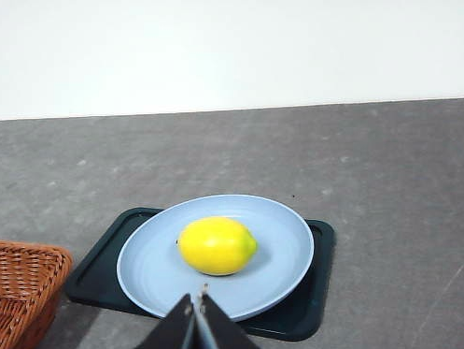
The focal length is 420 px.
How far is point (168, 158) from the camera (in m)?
0.667
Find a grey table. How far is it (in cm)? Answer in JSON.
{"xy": [413, 186], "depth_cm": 49.7}
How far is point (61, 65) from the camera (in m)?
0.829
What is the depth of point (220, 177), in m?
0.594
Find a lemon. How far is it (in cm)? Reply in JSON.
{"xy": [217, 246], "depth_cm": 38.4}
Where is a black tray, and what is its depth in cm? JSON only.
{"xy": [301, 313], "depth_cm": 36.8}
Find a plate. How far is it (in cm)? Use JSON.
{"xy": [283, 238], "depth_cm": 44.0}
